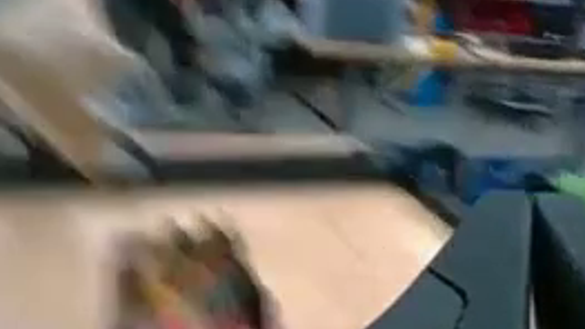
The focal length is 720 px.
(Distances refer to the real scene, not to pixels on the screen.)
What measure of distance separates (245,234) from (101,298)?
0.153 metres

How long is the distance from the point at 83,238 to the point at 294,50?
69.89 inches

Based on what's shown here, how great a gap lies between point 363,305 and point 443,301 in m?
0.505

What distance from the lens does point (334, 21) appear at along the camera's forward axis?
229.8cm

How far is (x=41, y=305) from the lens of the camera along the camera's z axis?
0.548m

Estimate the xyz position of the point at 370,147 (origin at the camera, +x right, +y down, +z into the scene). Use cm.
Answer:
(9.8, -2.1, 90.0)

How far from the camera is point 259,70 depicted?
7.575 feet

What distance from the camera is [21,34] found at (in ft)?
1.049

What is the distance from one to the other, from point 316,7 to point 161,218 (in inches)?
66.37

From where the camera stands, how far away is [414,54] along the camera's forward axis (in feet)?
7.663

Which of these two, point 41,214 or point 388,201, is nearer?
point 41,214

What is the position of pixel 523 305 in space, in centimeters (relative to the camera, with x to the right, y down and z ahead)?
(2.1, 1.3, 6.6)

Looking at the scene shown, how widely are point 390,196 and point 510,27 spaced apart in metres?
3.665

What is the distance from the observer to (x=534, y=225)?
0.087 meters

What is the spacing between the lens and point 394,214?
74.1cm

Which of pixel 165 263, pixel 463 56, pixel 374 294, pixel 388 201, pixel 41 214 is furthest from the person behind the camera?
pixel 463 56

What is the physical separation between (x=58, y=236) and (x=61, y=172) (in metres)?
0.133

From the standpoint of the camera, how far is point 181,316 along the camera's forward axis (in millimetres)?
408

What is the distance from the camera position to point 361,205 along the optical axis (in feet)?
2.481

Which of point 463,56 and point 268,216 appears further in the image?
point 463,56

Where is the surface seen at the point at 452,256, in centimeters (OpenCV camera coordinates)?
(1.7, 1.0, 7.7)

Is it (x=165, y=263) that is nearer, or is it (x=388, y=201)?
(x=165, y=263)

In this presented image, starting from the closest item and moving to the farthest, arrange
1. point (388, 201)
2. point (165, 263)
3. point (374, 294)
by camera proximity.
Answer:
point (165, 263) → point (374, 294) → point (388, 201)
